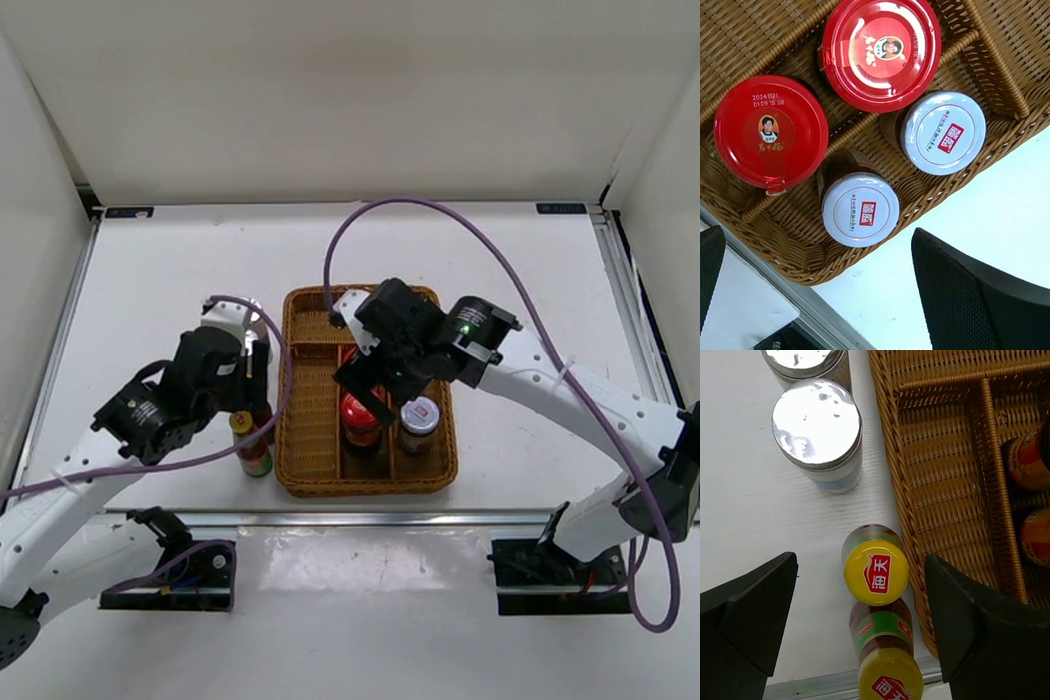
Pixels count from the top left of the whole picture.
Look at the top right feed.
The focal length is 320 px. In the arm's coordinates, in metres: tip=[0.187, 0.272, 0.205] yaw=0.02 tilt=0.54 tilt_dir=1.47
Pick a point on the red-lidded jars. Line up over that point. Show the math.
Red-lidded jars: pixel (771, 131)
Going straight down, the gripper lands at: (812, 151)
Gap right in the image ≈ -0.024 m
Gap up in the image ≈ 0.040 m
Image right, in the arm's axes = (cos(yaw), sin(yaw)) = (cos(0.02), sin(0.02)) = (1.000, 0.020)
Image up, in the arm's axes = (-sin(yaw), cos(yaw)) = (-0.020, 1.000)
Move = gap right * image right + gap up * image up = -0.024 * (1.000, 0.020) + 0.040 * (-0.020, 1.000) = (-0.025, 0.040) m
New position = tip + move = (0.187, 0.272) + (-0.025, 0.040) = (0.162, 0.312) m
Distance to move = sqrt((-0.025)^2 + 0.040^2) = 0.047 m
Already lined up (within 0.02 m)? 0.047 >= 0.02, so no
